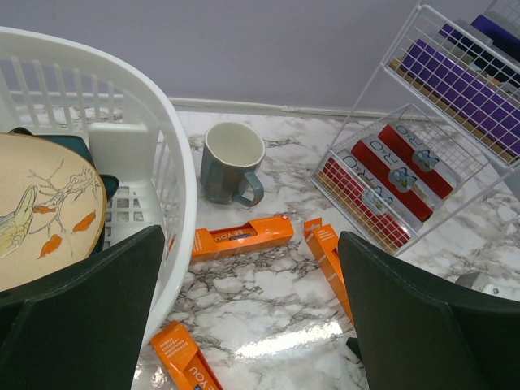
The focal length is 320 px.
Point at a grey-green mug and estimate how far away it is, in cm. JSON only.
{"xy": [233, 153], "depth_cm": 44.2}
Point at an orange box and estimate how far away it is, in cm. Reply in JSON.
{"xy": [181, 357], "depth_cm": 33.8}
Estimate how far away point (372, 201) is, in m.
0.524
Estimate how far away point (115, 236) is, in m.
0.418
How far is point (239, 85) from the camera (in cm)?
62.7
